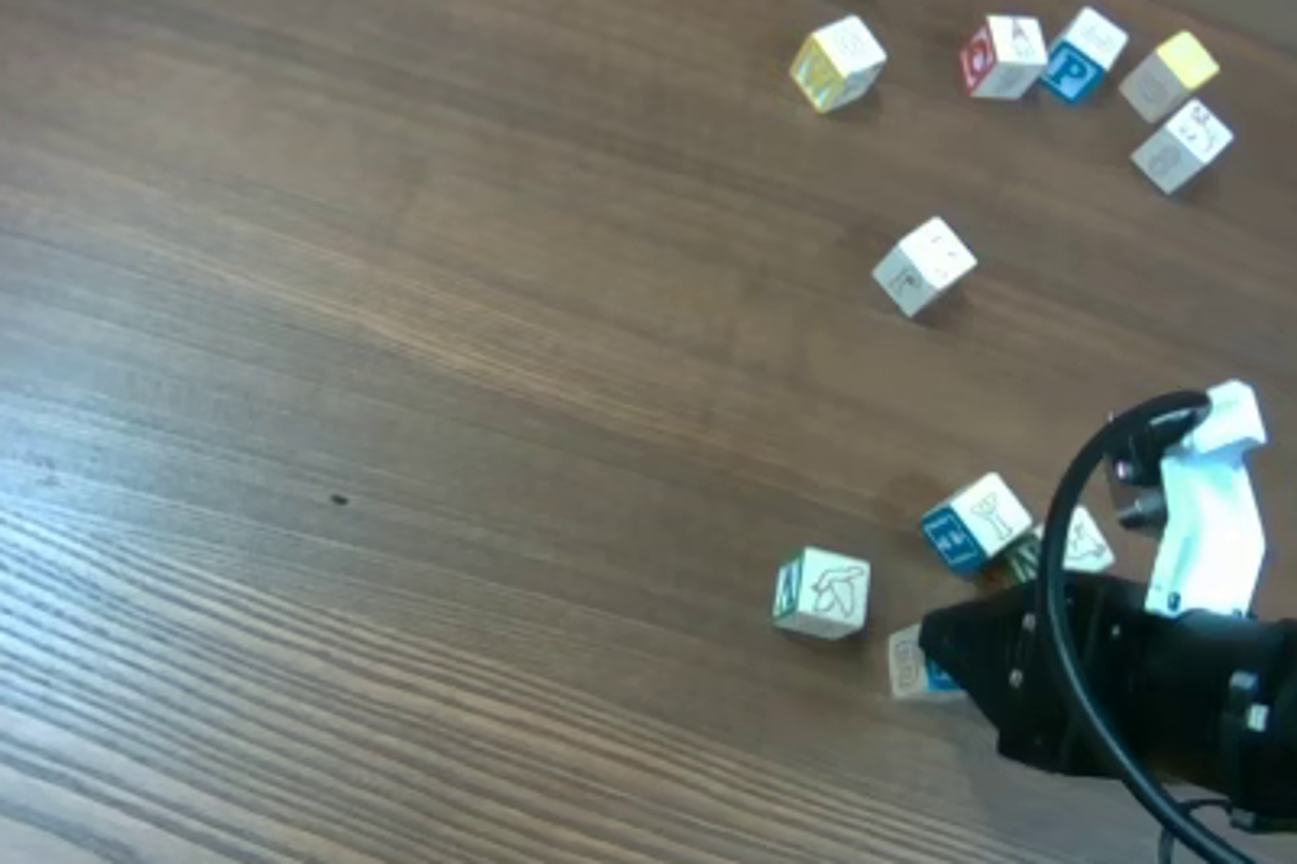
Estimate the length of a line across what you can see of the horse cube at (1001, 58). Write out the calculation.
Physical size ≈ 4.2 cm
Opposite edges: (962, 58), (1046, 58)
Size in pixels = 1046 − 962 = 84 px
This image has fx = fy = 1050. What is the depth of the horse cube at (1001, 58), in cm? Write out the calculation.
Depth = focal length × physical size ÷ size in pixels = 1050 × 4.2 ÷ 84 = 52.5 cm
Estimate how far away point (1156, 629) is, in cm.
33.0
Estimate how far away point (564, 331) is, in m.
0.485
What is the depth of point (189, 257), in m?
0.461
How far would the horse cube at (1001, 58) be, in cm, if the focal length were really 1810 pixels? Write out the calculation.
Depth = focal length × physical size ÷ size in pixels = 1810 × 4.2 ÷ 84 = 90.5 cm
